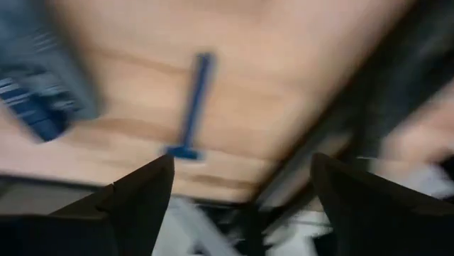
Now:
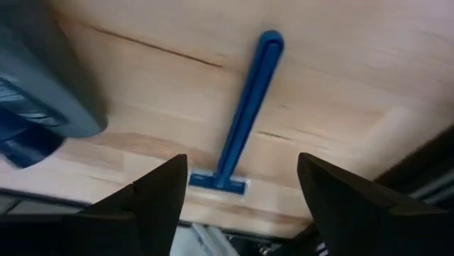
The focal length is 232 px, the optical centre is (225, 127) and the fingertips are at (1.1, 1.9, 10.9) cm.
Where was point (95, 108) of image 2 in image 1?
[98, 100]
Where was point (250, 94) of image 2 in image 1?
[199, 92]
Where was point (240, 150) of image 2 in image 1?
[195, 125]
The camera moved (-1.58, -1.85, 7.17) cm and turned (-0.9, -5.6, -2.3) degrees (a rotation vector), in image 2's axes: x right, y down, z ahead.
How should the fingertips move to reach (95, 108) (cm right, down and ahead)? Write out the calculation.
Same point in image 1: (98, 100)
Lens distortion: small
Without the rotation = (98, 100) rotated by (0.9, 5.6, 2.3) degrees = (127, 93)
Shift in x = 127 - 95 = 32 px
Pixels from centre = 127 - 225 = -98 px
Depth = (focal length * move right - pixels from centre * move ahead) / shift = (232 * (-1.58) - (-98) * 7.17) / 32 = (-366.56 - (-702.66)) / 32 = 336.1 / 32 = 10.5 cm
Right of the camera = (x - centre x) * depth / focal length = (95 - 225) * 10.5 / 232 = -5.9 cm
Down from the camera = (y - centre y) * depth / focal length = (108 - 127) * 10.5 / 232 = -0.9 cm
Offset = (right, down, depth) - fingertips = (-5.9, -0.9, 10.5) - (1.1, 1.9, 10.9) = (-7.0, -2.8, -0.4) cm
Is that point where the fingertips would close? no
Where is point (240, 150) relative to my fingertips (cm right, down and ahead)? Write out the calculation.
Same point in image 1: (195, 125)
Lens distortion: small
Without the rotation = (195, 125) rotated by (0.9, 5.6, 2.3) degrees = (218, 121)
Shift in y = 121 - 150 = -29 px
Pixels from centre = 121 - 127 = -6 px
Depth = (focal length * move down - pixels from centre * move ahead) / shift = (232 * (-1.85) - (-6) * 7.17) / (-29) = (-429.2 - (-43.02)) / (-29) = -386.18 / (-29) = 13.3 cm
Right of the camera = (x - centre x) * depth / focal length = (240 - 225) * 13.3 / 232 = 0.9 cm
Down from the camera = (y - centre y) * depth / focal length = (150 - 127) * 13.3 / 232 = 1.3 cm
Offset = (right, down, depth) - fingertips = (0.9, 1.3, 13.3) - (1.1, 1.9, 10.9) = (-0.2, -0.6, 2.4) cm
Is that point where the fingertips would close? no
